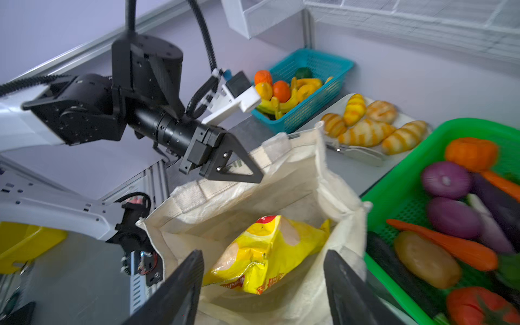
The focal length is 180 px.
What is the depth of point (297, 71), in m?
0.732
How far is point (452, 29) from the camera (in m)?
0.238
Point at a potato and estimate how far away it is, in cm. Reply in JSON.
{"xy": [426, 259], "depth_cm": 29.7}
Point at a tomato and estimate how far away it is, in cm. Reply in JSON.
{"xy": [476, 306], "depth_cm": 24.8}
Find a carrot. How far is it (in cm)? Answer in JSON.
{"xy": [449, 245], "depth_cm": 30.6}
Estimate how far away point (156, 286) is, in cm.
45.4
